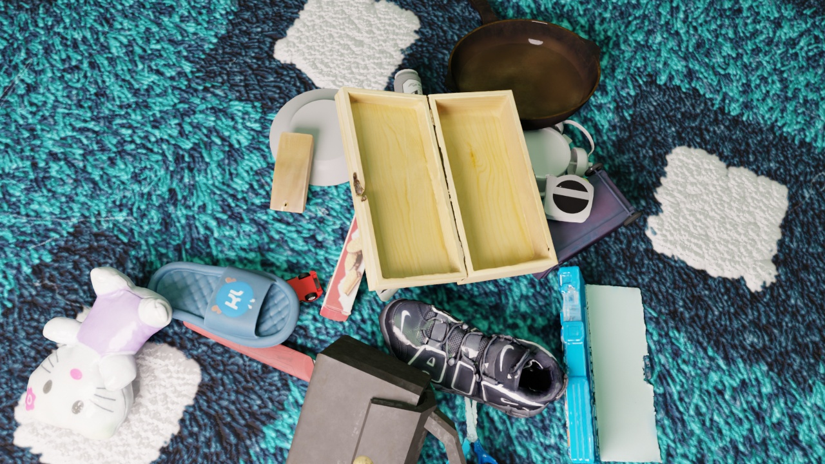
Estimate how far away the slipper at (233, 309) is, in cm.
77.6
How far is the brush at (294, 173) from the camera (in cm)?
86.7
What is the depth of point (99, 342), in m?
0.70
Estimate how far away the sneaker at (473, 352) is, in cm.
72.3
